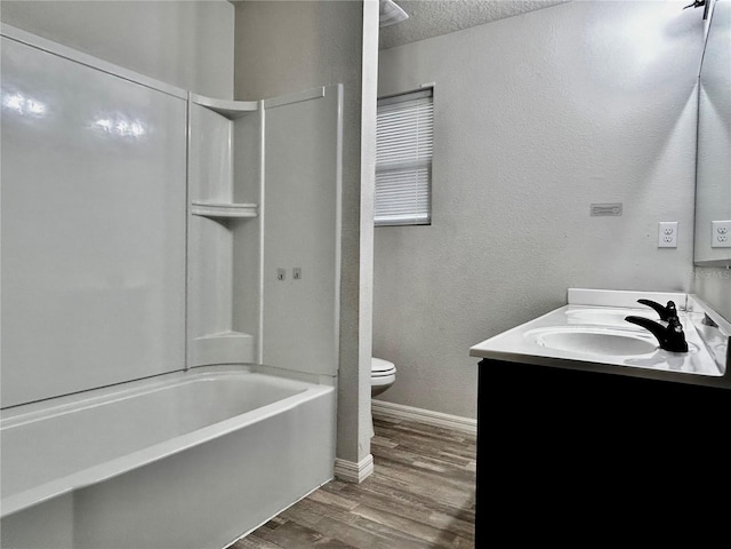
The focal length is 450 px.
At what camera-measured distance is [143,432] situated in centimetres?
204

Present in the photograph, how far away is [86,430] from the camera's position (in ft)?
6.00

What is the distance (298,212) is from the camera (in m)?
2.30

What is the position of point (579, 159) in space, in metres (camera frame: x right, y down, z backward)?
(1.17, -0.63, -2.43)

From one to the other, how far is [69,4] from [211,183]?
0.95 meters

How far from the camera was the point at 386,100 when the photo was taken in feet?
10.2

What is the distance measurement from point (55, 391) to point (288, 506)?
1049mm

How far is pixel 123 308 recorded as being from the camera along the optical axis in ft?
6.69

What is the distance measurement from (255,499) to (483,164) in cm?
216

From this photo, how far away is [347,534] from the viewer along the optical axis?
66.9 inches

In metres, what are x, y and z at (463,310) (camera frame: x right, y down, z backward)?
(0.61, 0.22, -2.79)

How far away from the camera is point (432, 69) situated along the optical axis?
114 inches

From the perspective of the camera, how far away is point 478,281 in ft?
8.99

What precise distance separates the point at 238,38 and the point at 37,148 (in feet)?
4.60

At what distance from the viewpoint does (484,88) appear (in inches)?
107

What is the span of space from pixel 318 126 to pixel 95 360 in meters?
1.48

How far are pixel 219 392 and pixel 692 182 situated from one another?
259 cm

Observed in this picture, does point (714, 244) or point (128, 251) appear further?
point (128, 251)

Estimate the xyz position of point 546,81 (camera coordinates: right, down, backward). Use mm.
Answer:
(1024, -1088, -2527)

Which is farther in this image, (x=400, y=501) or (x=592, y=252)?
(x=592, y=252)

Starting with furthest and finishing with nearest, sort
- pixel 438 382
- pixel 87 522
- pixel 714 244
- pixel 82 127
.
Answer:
pixel 438 382, pixel 82 127, pixel 714 244, pixel 87 522

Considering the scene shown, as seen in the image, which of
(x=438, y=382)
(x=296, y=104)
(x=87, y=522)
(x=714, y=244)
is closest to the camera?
(x=87, y=522)
